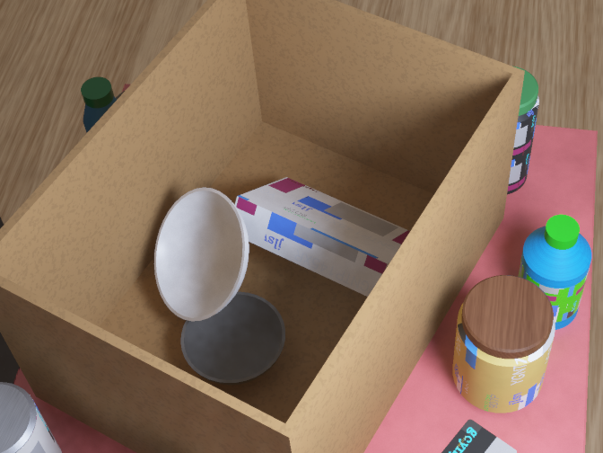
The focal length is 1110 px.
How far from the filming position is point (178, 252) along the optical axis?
1103 mm

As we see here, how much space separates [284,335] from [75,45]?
58.51 inches

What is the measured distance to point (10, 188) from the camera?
7.085ft

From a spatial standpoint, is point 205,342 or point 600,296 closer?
point 205,342

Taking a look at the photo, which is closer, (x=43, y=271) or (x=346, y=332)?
(x=346, y=332)

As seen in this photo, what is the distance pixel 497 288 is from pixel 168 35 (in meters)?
1.548

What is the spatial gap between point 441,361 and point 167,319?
0.891 ft

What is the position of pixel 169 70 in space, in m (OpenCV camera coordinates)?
(-0.121, -0.143, 1.028)

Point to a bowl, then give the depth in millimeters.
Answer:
[235, 341], 1081 millimeters

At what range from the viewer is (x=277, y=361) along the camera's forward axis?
1.069 metres

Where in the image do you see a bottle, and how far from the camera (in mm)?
[558, 265], 998 mm

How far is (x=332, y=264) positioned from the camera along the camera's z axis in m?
1.041

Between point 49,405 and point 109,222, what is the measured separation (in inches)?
7.22

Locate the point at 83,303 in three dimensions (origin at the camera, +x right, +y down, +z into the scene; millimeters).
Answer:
(-206, 72, 1059)

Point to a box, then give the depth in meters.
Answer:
[320, 233], 1.041 meters

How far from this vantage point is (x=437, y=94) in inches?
41.42

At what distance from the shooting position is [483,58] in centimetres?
98.8

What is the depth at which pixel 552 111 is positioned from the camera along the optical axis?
7.188 feet

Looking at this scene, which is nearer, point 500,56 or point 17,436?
point 17,436

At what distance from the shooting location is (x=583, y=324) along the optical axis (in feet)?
3.528
